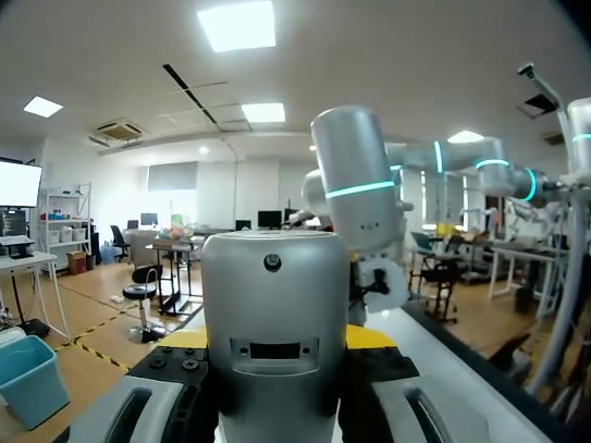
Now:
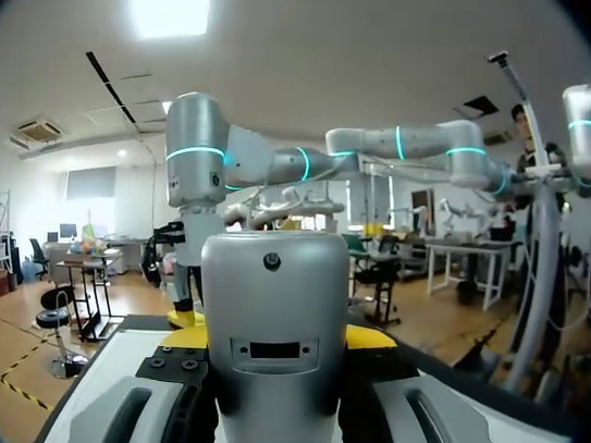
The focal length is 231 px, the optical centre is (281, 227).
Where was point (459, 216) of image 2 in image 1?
[525, 220]
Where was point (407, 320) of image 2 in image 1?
[464, 320]
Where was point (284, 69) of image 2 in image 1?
[353, 73]
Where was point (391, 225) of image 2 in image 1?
[464, 226]
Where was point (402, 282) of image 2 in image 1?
[467, 284]
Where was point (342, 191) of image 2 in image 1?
[416, 189]
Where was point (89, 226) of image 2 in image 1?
[178, 215]
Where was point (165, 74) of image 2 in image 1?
[242, 81]
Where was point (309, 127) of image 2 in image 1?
[383, 126]
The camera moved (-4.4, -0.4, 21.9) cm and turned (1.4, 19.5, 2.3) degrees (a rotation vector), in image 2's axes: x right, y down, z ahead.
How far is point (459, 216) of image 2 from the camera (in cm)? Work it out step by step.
Match in image 1: (525, 220)
Lens distortion: too large to triangulate
Depth by eye ≈ 296.6 cm
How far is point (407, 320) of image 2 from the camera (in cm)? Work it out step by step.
Match in image 1: (464, 320)
Lens distortion: too large to triangulate
Depth by eye ≈ 203.8 cm
